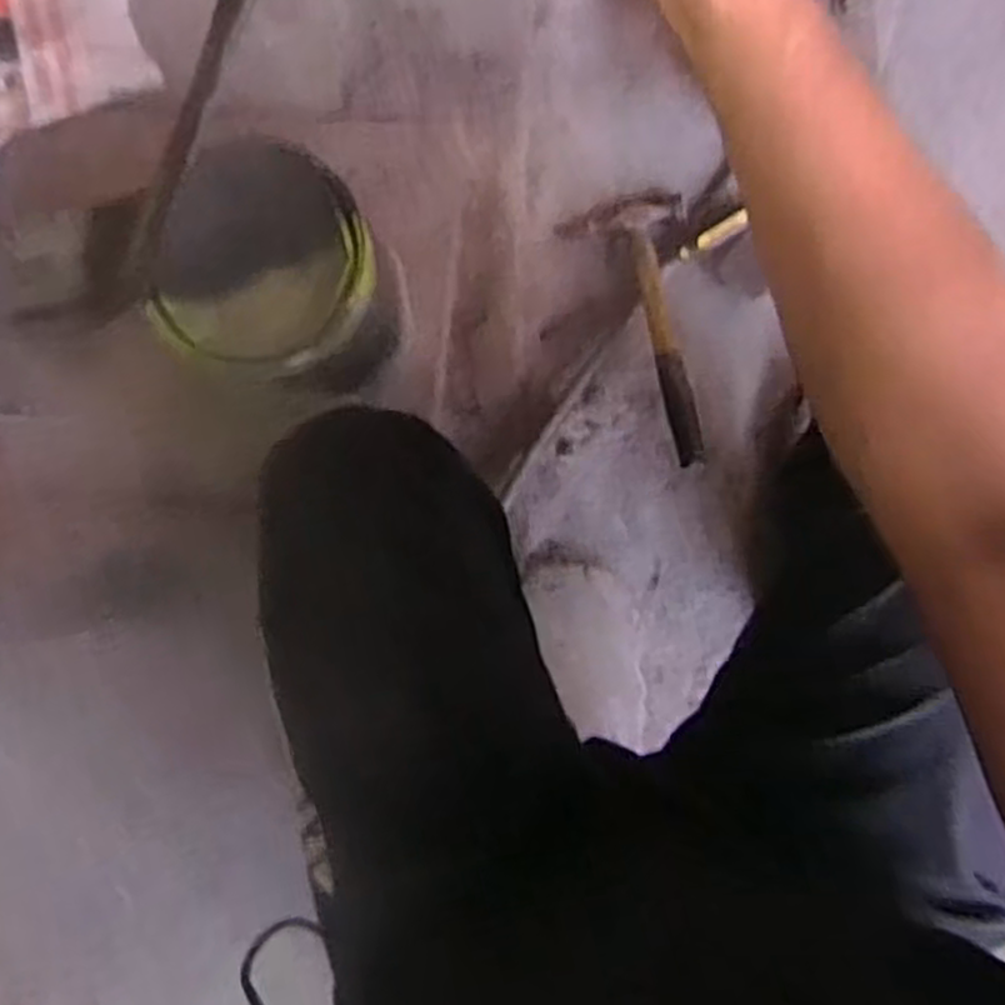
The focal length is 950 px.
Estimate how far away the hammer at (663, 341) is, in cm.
83.6
